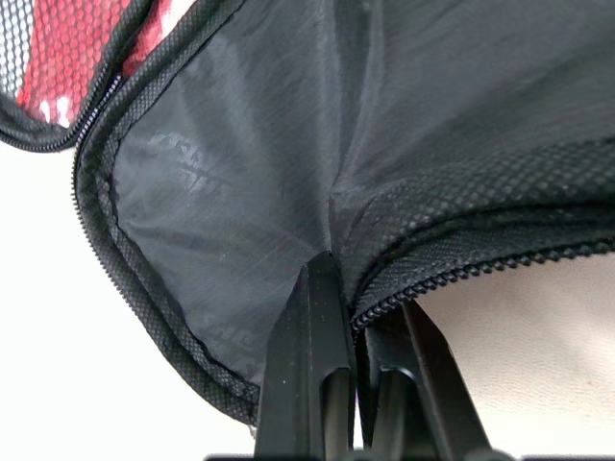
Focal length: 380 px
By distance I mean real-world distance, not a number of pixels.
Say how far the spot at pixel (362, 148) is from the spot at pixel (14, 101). roughly 14.1 centimeters
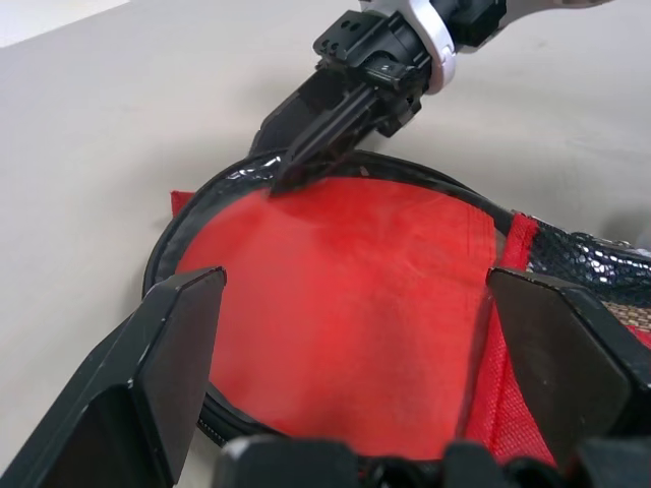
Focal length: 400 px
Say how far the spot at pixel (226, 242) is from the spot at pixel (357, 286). roughly 6.8 centimeters
